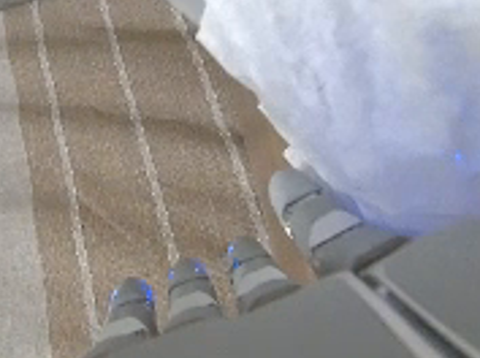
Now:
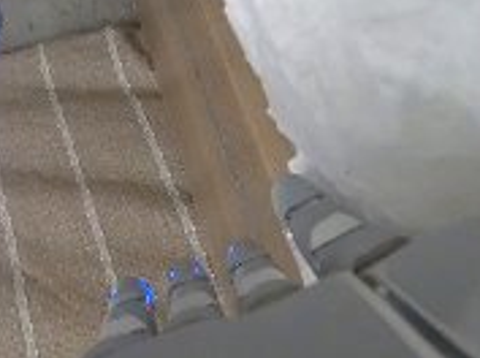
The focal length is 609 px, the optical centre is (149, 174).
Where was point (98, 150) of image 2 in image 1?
[154, 89]
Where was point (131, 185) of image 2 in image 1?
[183, 125]
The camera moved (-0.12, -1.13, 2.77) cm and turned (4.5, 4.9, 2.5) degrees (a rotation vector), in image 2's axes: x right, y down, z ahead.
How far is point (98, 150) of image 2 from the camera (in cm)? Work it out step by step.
Same point in image 1: (154, 89)
Lens distortion: small, but non-square pixels can throw off triangulation
Depth by eye ≈ 85.8 cm
